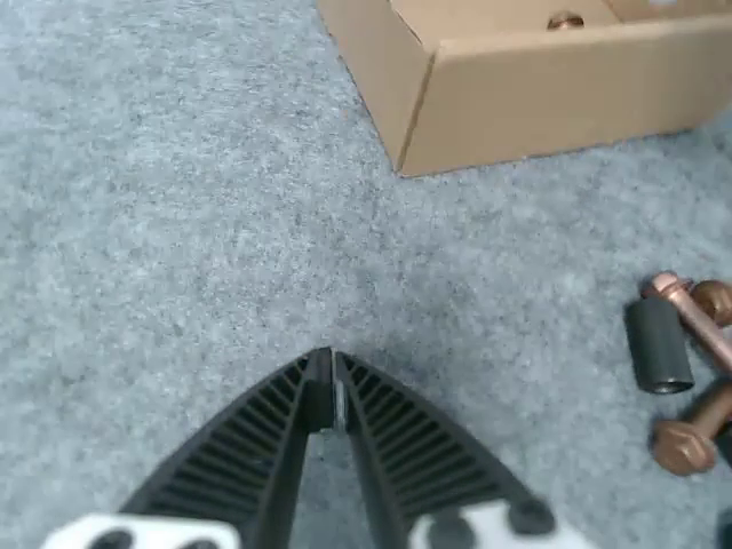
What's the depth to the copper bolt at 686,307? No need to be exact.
Around 21 cm.

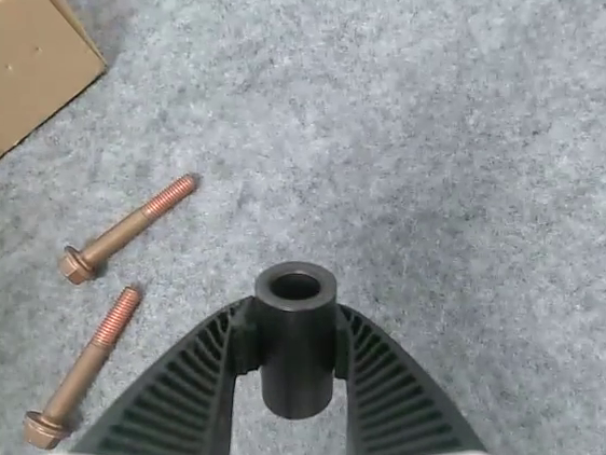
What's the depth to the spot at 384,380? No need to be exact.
Around 10 cm.

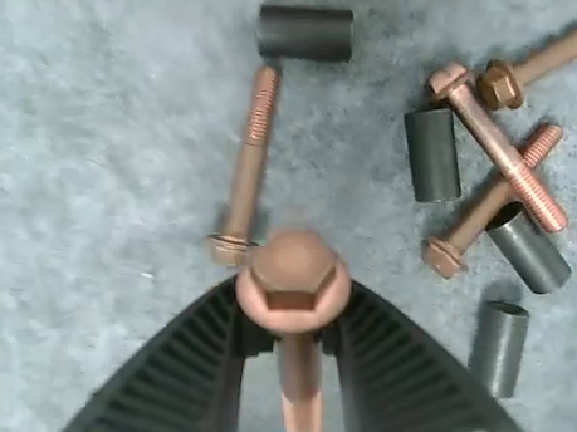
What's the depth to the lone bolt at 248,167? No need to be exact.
Around 21 cm.

